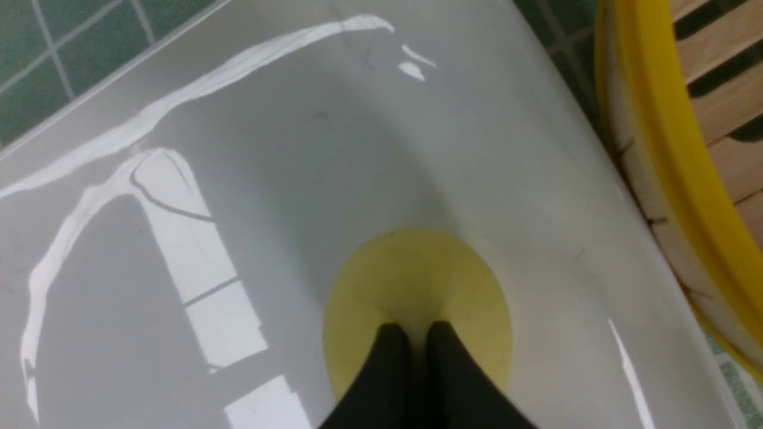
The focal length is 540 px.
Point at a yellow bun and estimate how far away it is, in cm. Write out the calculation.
Position in the image: (417, 280)
Edges: (324, 317), (507, 306)
Span in pixels = √((507 − 324)² + (317 − 306)²) = 183 px
Actual span ≈ 4.5 cm
Depth = focal length × actual span ÷ span in pixels = 540 × 4.5 ÷ 183 = 13.3 cm
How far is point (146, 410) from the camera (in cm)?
19.3
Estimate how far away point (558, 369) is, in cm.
15.3
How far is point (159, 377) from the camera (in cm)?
19.2
